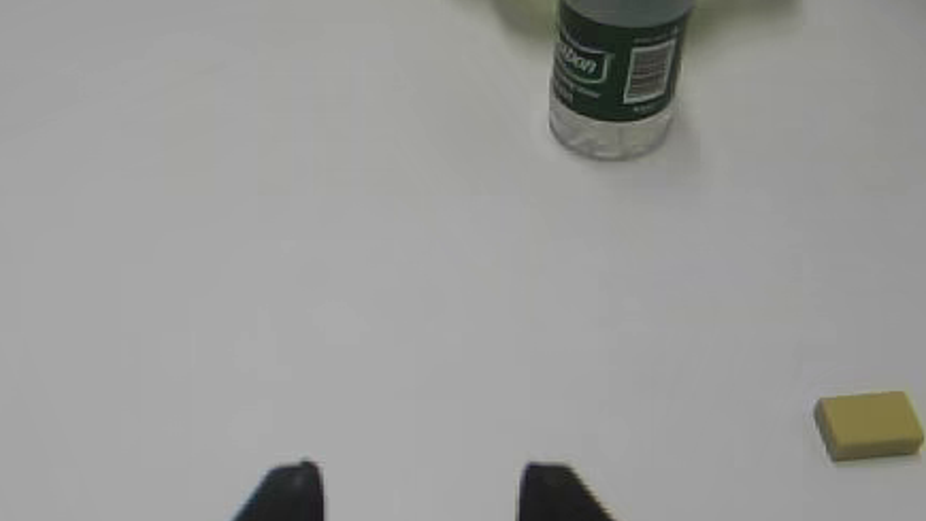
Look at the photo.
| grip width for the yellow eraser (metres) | 0.02 |
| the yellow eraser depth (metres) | 0.38 |
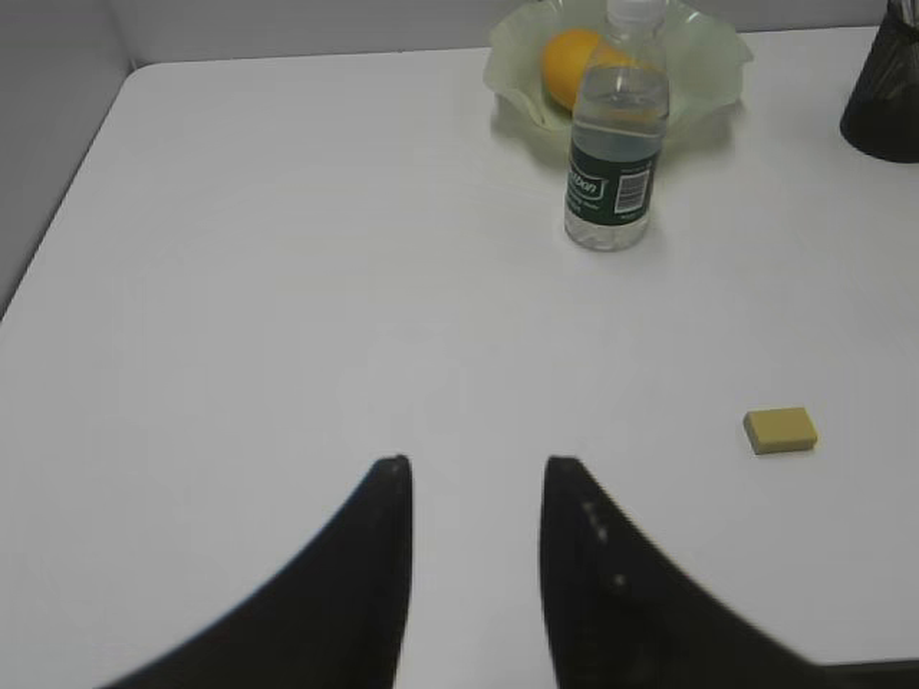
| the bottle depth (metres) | 0.42 |
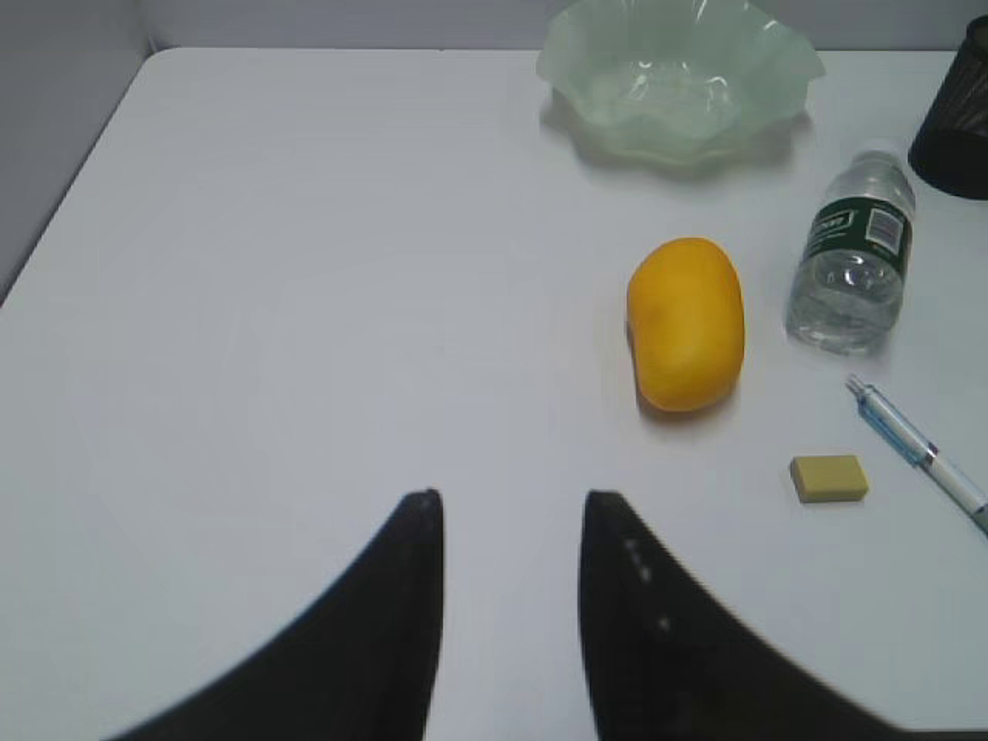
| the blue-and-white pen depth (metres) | 0.42 |
